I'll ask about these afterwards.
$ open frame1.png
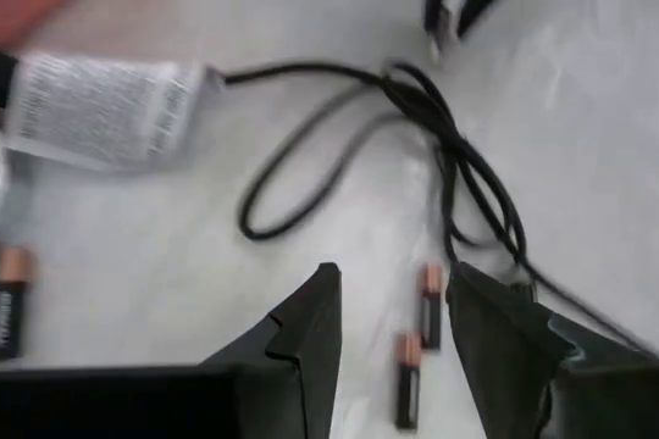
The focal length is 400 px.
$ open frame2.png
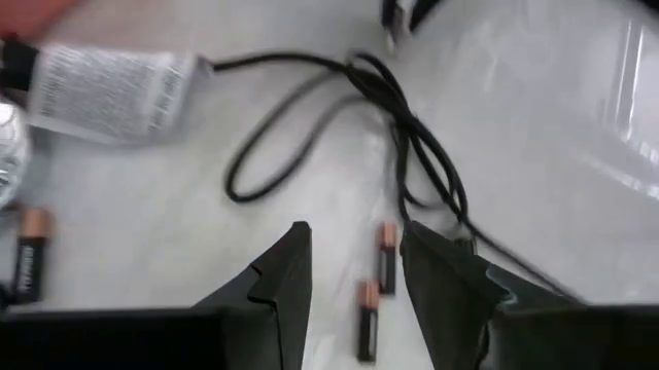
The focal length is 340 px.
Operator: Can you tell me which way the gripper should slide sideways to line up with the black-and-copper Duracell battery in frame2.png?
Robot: left
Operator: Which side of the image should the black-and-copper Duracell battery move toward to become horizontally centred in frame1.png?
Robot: right
